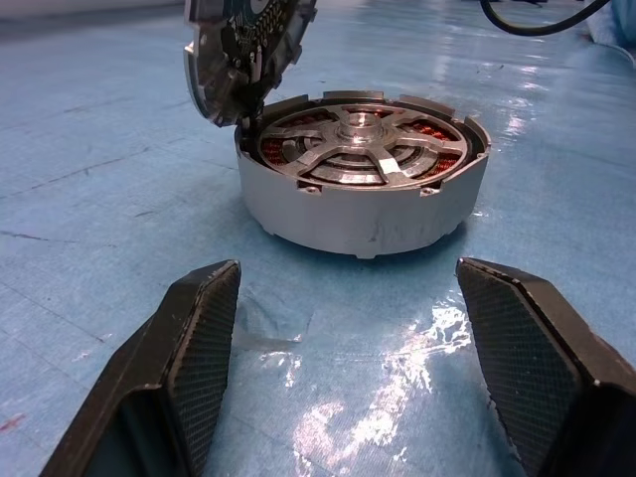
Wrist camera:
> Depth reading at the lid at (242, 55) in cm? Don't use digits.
Twelve centimetres
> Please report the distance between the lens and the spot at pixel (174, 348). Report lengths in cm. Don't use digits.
Seven centimetres
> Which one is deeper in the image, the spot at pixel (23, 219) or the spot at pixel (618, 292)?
The spot at pixel (23, 219)
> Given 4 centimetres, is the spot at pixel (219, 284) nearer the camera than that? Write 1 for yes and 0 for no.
0
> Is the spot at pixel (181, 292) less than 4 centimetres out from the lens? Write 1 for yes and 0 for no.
0
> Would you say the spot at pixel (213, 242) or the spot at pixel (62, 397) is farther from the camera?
The spot at pixel (213, 242)
